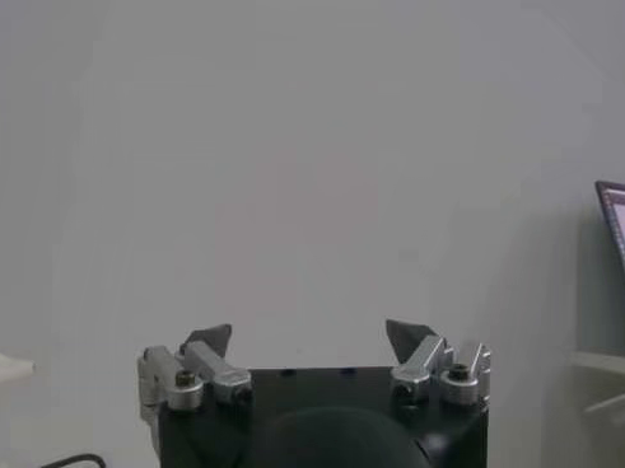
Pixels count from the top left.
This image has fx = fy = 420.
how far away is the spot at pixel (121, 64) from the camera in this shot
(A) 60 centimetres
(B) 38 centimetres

A

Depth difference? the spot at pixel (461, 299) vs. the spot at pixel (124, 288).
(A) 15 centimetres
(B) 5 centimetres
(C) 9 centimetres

C

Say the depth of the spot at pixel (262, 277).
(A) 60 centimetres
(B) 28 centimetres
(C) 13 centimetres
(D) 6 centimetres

A

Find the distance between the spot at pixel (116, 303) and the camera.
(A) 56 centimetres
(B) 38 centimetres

A

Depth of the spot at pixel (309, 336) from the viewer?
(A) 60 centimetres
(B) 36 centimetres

A

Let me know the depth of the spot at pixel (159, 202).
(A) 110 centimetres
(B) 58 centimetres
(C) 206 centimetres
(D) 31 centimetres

B

